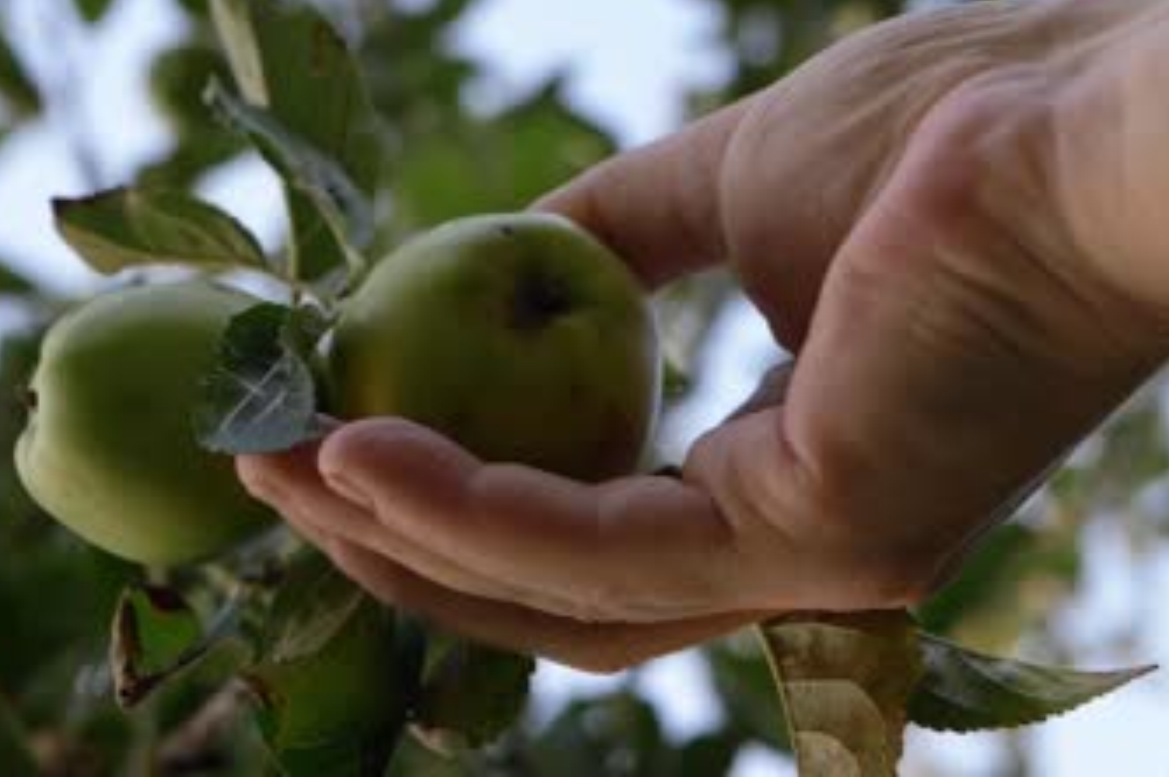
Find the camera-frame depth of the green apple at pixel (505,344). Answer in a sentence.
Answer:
Its depth is about 24.4 inches.
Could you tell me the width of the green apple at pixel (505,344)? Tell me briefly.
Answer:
Maybe 2.3 inches.
